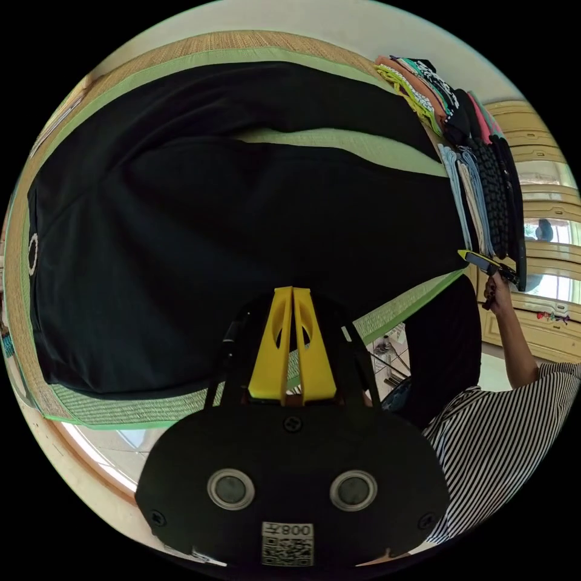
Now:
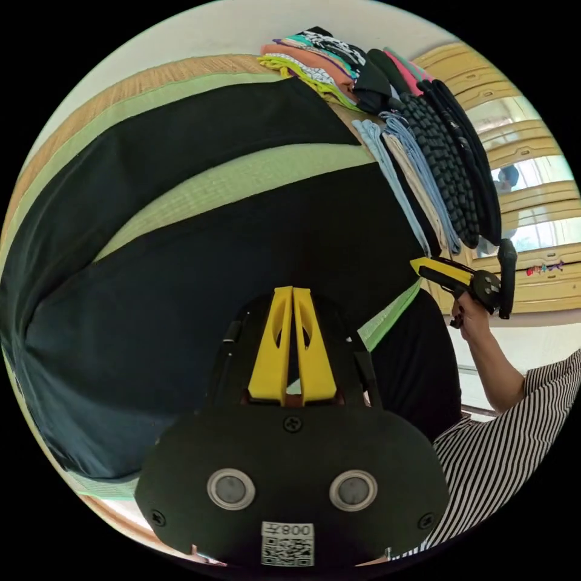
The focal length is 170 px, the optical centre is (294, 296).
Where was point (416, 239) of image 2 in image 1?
[464, 242]
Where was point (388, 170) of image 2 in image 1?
[455, 187]
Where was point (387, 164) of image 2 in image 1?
[456, 182]
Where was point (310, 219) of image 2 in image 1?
[419, 192]
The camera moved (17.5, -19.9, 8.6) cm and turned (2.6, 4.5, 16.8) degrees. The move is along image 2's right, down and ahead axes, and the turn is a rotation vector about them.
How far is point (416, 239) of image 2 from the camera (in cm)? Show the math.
In image 1: (464, 242)
Lens distortion: too large to triangulate
Estimated depth ≈ 40.0 cm
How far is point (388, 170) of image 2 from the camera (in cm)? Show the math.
In image 1: (455, 187)
Lens distortion: too large to triangulate
Estimated depth ≈ 38.1 cm
